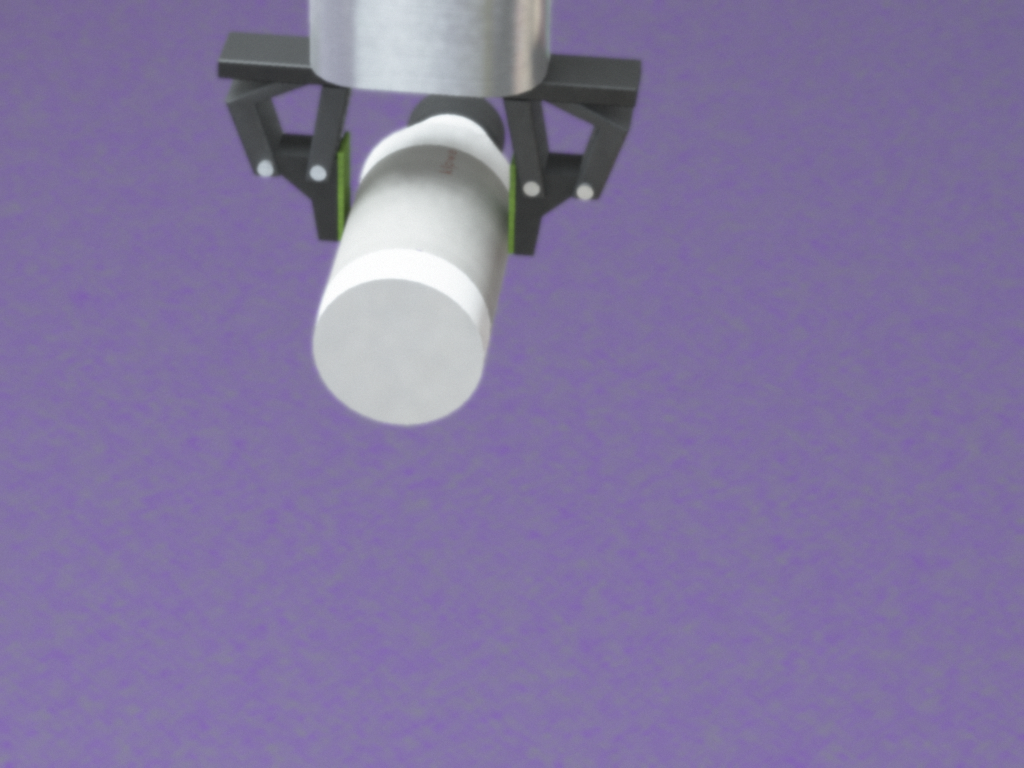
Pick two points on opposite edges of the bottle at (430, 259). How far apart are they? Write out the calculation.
Physical span ≈ 4.6 cm
Edges: (342, 238), (503, 277)
Span in pixels = √((503 − 342)² + (277 − 238)²) = 166 px
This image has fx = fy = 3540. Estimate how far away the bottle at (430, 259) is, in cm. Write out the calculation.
Distance = focal length × physical span / span in pixels = 3540 × 4.6 / 166 = 98.1 cm
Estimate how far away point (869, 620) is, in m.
2.60
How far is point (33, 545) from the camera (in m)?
2.69
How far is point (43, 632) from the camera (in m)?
2.59
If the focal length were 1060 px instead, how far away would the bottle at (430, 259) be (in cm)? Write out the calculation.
Distance = focal length × physical span / span in pixels = 1060 × 4.6 / 166 = 29.4 cm
